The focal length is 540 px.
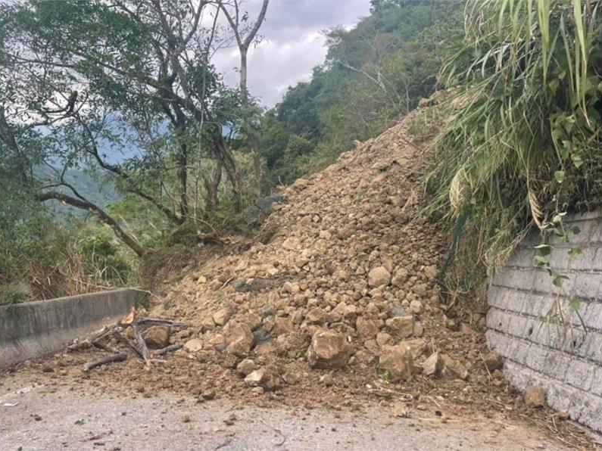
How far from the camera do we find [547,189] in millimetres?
3744

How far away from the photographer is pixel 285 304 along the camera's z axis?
4971mm

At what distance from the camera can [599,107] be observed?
3600 mm

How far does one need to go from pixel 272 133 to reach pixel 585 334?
445 inches

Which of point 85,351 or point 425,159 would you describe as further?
point 425,159

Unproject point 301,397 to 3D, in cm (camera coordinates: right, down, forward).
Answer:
(0, 120, 373)

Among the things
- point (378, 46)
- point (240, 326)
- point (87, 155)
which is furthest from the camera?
point (378, 46)

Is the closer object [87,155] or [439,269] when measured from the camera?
[439,269]

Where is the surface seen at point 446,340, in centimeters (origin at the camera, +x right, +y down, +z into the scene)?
(119, 94, 442)

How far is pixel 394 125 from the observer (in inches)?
362

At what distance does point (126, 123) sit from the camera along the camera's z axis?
785 centimetres

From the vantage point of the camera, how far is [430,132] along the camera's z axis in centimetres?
642

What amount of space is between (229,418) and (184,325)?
2.05 m

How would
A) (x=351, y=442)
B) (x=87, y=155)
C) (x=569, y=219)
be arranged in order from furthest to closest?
(x=87, y=155) → (x=569, y=219) → (x=351, y=442)

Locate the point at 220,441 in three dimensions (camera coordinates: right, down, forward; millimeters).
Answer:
(-449, 1207, 2975)

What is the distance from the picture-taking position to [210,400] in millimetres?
3667

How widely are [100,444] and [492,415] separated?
7.95 ft

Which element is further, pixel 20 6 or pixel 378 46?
pixel 378 46

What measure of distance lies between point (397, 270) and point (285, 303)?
43.5 inches

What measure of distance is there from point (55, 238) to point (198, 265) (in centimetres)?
180

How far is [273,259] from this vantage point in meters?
5.99

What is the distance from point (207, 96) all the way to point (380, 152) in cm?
286

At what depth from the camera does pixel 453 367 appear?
409cm
